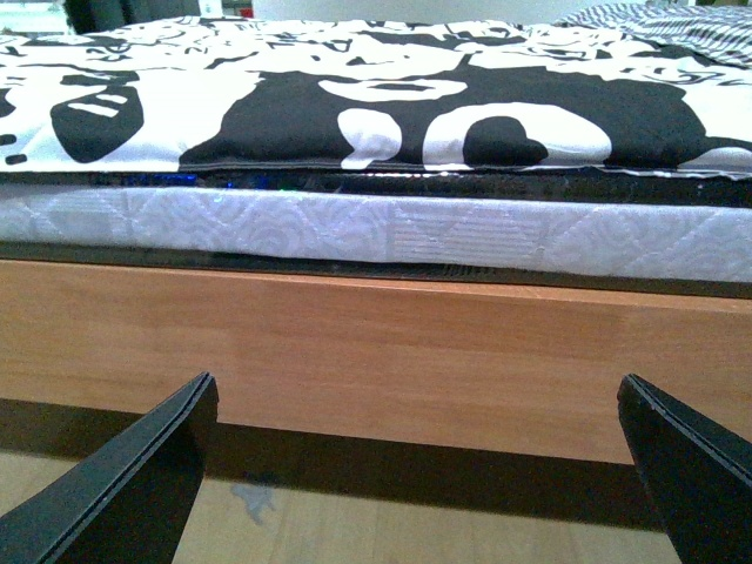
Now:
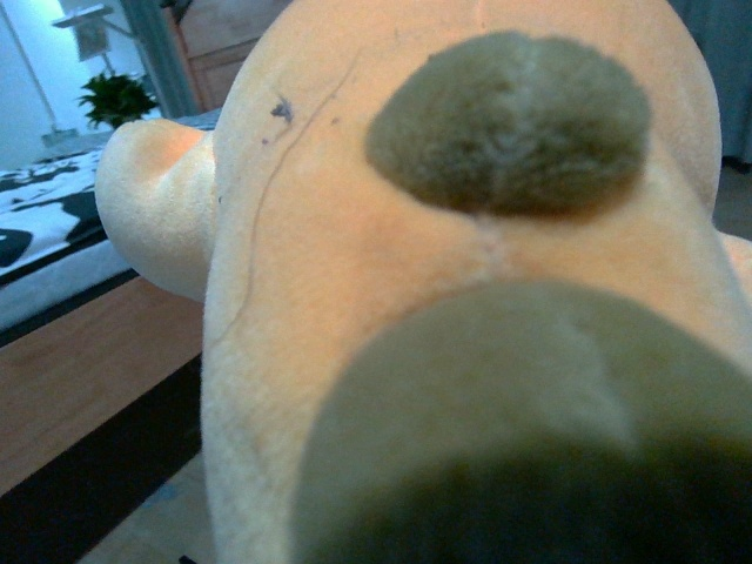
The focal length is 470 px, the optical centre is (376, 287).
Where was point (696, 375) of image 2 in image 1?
out of view
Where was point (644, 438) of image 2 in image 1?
out of view
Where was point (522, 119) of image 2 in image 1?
out of view
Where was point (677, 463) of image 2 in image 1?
out of view
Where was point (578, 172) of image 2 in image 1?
out of view
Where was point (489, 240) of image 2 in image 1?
out of view
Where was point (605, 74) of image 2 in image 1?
out of view
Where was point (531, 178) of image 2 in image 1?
out of view
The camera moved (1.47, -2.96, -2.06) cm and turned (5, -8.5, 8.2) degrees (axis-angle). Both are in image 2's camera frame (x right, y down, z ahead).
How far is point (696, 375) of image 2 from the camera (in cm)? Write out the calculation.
Match in image 1: out of view, so can't triangulate
Estimated depth ≈ 6.6 cm
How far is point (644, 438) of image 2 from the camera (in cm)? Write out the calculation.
Match in image 1: out of view, so can't triangulate
Estimated depth ≈ 6.5 cm
